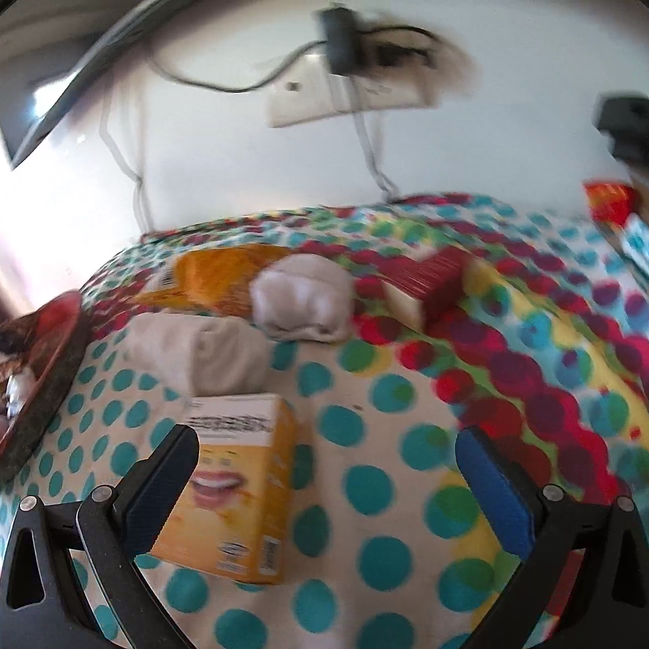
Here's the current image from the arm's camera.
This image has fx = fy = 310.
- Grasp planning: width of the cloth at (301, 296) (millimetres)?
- Around 61mm, I'd say.
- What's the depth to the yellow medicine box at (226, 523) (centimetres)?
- Maybe 9.8cm.
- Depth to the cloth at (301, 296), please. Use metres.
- 0.178m.
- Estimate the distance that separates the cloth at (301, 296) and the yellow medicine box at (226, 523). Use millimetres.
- That's roughly 127mm.
